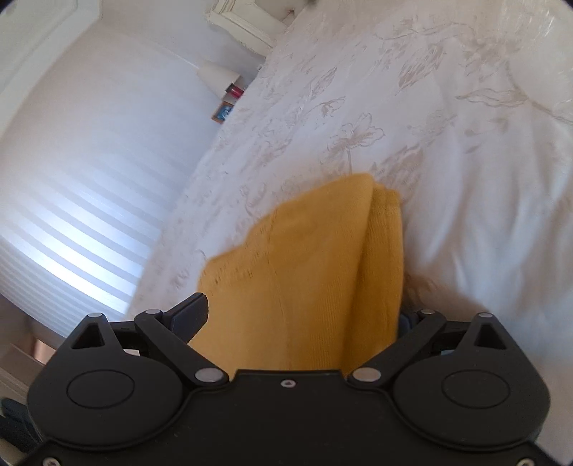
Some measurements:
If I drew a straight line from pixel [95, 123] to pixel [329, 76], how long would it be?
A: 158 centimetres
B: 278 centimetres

A

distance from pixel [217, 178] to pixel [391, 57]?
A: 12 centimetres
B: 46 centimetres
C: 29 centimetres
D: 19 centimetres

B

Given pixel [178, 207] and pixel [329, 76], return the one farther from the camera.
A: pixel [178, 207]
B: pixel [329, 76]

A

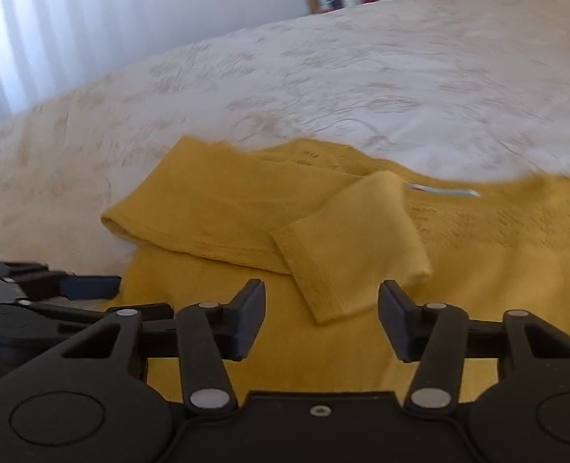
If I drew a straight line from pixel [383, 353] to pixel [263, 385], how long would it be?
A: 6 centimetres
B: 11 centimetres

A

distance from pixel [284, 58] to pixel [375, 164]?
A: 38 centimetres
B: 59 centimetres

A

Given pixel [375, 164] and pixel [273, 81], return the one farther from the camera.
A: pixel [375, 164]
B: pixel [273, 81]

B

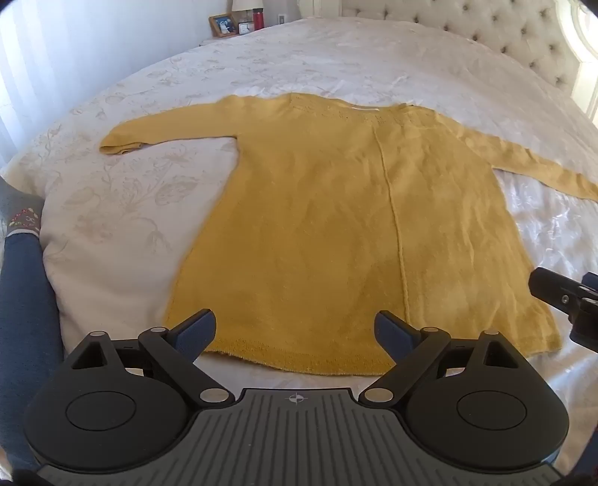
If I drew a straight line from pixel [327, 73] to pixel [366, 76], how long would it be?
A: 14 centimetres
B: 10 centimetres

B

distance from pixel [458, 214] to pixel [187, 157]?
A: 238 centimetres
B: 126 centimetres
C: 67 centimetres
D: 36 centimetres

D

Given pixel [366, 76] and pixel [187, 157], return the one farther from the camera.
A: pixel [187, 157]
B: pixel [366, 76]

B

